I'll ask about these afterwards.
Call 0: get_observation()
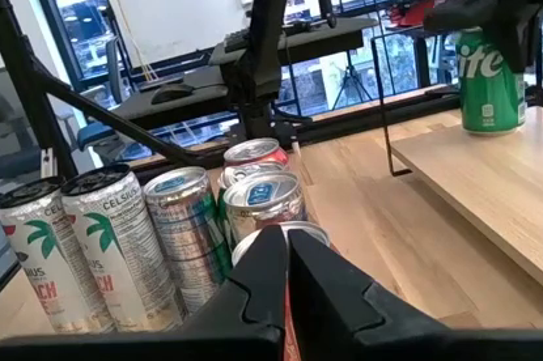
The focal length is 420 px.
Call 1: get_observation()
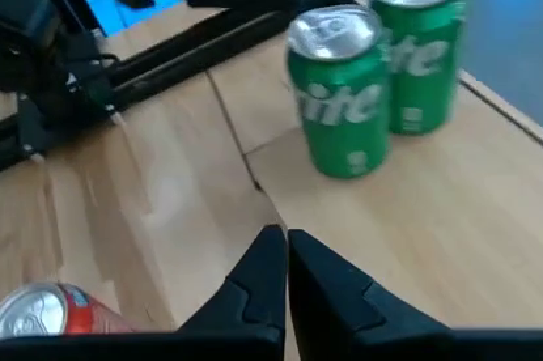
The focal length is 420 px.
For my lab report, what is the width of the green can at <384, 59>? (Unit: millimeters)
62 mm
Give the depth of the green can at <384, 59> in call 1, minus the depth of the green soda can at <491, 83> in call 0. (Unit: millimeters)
-203 mm
